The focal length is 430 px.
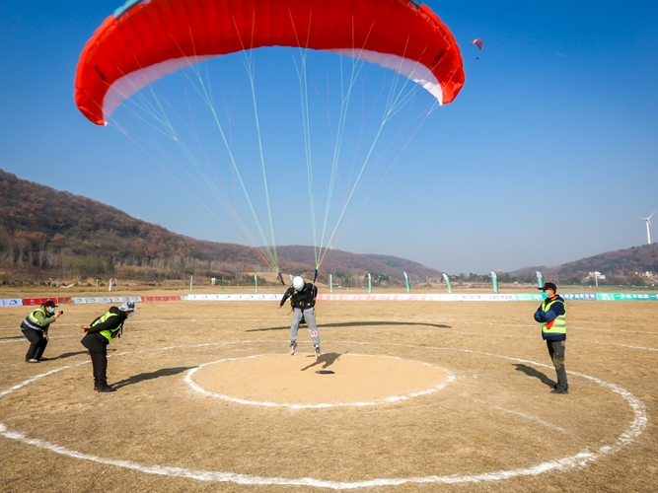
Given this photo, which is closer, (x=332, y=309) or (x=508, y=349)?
(x=508, y=349)

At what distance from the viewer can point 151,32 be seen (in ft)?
41.2

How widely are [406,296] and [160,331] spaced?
2399 centimetres

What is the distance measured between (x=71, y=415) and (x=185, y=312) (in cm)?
2200

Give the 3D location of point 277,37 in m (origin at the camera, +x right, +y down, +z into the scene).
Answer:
(-1.67, -6.74, 13.89)

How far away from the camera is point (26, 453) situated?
510cm

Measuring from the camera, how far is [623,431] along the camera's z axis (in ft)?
19.9

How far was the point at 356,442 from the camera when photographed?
5513mm

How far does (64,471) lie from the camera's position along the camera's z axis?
4568mm

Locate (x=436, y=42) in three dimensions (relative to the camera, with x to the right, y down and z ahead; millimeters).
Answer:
(3401, -6458, 13807)

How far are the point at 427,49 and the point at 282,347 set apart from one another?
10668mm

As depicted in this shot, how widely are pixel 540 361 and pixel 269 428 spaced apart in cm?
839

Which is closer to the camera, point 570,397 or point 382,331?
point 570,397

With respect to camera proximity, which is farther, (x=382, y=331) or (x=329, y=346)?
(x=382, y=331)

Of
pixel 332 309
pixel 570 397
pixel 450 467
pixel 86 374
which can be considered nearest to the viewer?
pixel 450 467

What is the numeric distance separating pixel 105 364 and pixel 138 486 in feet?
15.3

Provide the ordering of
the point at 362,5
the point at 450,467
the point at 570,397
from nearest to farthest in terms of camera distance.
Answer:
the point at 450,467, the point at 570,397, the point at 362,5

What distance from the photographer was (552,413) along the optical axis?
6863 millimetres

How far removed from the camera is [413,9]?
40.9 ft

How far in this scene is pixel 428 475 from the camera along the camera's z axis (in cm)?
456

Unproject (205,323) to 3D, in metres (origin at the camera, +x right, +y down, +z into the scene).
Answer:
(-5.96, 3.75, 20.60)

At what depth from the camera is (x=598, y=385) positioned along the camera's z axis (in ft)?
29.0

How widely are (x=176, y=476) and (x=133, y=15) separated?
12.2m
